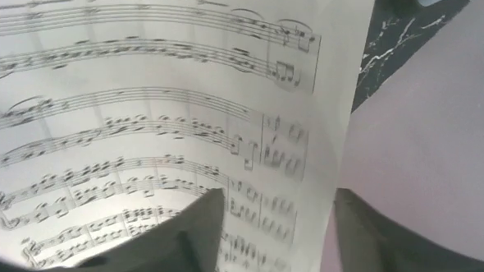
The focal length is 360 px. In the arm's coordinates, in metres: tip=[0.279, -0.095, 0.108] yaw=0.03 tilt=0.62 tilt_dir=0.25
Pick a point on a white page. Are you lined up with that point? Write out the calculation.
White page: pixel (143, 81)
Spot straight below the gripper: (187, 93)
Offset right in the picture ≈ -0.022 m
Offset up in the picture ≈ 0.016 m
Picture right, in the arm's axes = (cos(yaw), sin(yaw)) = (cos(0.03), sin(0.03)) = (1.000, 0.030)
Picture up, in the arm's axes = (-sin(yaw), cos(yaw)) = (-0.030, 1.000)
Move = offset right × picture right + offset up × picture up = -0.022 × (1.000, 0.030) + 0.016 × (-0.030, 1.000) = (-0.022, 0.015) m
Goal = tip + move = (0.279, -0.095) + (-0.022, 0.015) = (0.257, -0.080) m
Length of the move = √((-0.022)² + 0.015²) = 0.027 m
Lined up (within 0.02 m)? 0.027 ≥ 0.02, so no
